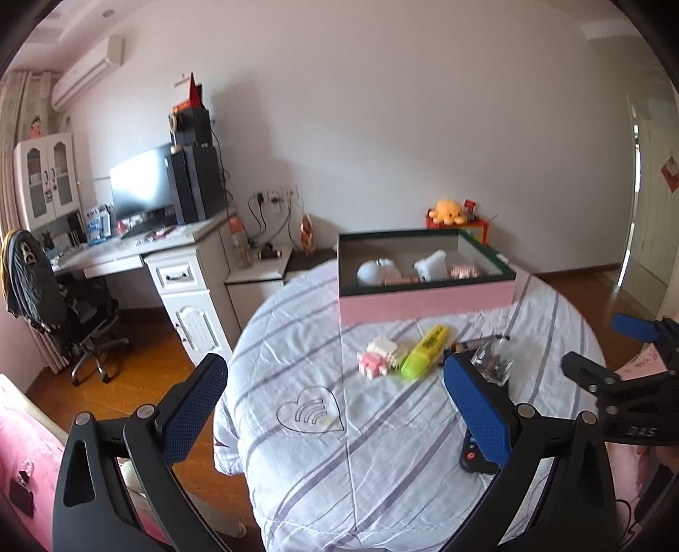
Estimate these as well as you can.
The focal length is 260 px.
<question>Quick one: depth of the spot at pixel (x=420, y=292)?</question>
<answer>About 13.5 inches.</answer>
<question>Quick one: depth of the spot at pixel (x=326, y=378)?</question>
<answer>About 10.9 inches.</answer>
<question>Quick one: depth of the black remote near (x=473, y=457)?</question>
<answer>About 6.2 inches.</answer>
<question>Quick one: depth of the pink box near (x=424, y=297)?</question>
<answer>About 13.6 inches.</answer>
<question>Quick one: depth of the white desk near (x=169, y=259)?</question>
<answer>About 37.5 inches.</answer>
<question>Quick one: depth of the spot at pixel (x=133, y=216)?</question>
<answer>About 52.8 inches.</answer>
